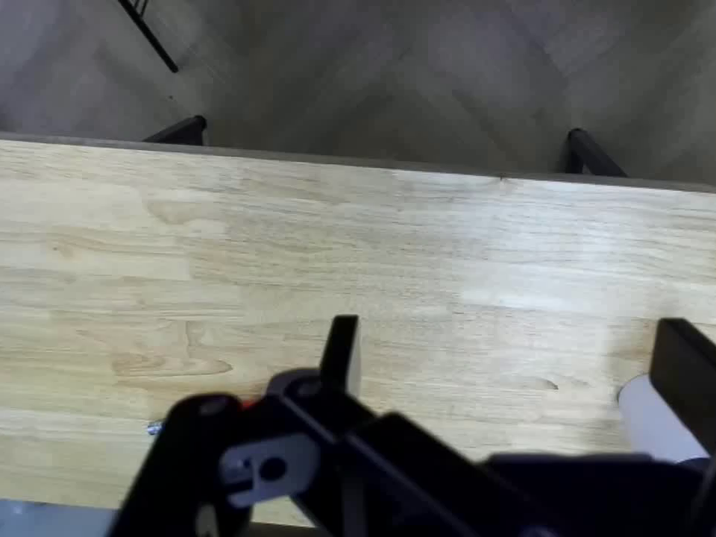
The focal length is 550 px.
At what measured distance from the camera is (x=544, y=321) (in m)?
0.562

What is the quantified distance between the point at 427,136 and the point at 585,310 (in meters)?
0.714

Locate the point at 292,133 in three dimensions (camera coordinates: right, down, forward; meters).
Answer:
(-0.141, -0.297, 1.220)

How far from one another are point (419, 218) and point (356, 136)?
715mm

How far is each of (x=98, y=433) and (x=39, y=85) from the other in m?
0.892

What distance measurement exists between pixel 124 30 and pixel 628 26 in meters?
1.021

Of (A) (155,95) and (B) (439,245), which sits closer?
(B) (439,245)

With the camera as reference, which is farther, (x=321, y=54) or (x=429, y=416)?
(x=321, y=54)

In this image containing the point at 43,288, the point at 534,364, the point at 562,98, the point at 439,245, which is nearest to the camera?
the point at 439,245

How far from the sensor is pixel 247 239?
0.569m

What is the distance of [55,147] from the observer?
553 millimetres

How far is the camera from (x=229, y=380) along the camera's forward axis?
65.7 centimetres

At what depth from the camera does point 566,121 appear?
3.668 ft

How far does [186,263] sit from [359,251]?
0.605 ft

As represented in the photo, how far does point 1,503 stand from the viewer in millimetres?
823

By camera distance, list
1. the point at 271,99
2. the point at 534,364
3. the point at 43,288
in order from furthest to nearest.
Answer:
1. the point at 271,99
2. the point at 43,288
3. the point at 534,364

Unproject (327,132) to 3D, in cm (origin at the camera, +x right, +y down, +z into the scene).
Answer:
(-6.4, -29.7, 120.6)

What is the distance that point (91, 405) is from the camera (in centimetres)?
70.6

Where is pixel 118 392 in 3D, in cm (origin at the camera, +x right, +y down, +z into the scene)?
(-28.7, 15.0, 68.9)

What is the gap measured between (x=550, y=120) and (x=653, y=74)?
0.709 feet

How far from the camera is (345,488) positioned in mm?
98

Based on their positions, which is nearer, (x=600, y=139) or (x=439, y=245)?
(x=439, y=245)

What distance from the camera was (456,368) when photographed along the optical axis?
0.606m
